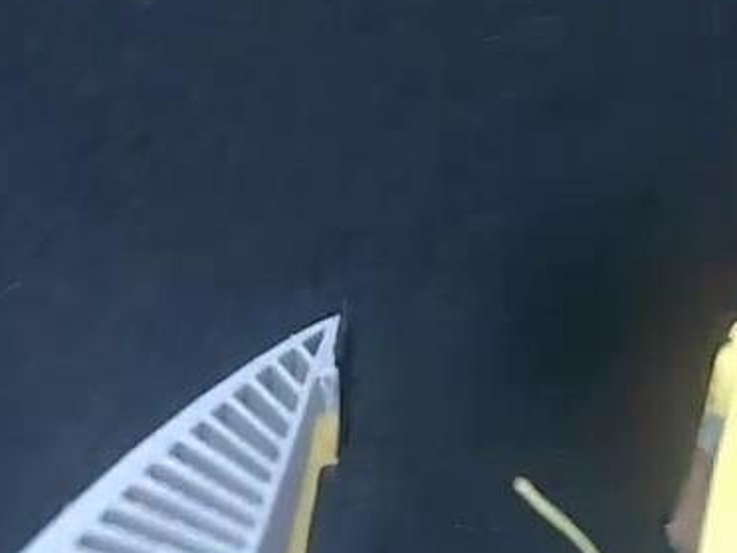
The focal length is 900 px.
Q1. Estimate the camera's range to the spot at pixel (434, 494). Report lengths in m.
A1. 0.203 meters.

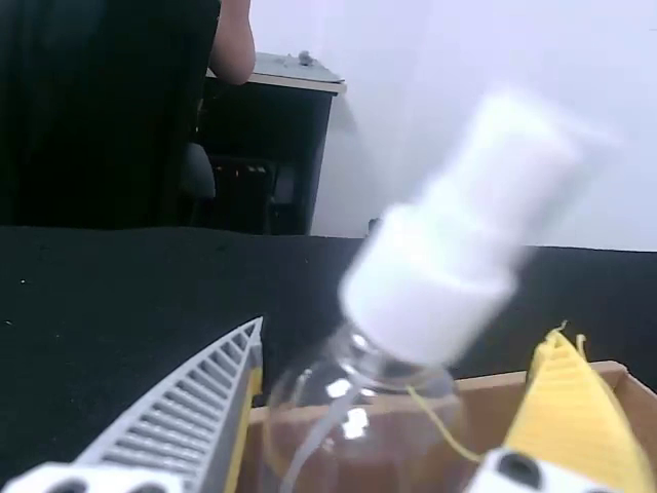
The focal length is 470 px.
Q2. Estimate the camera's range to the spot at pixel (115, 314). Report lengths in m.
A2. 0.251 meters.

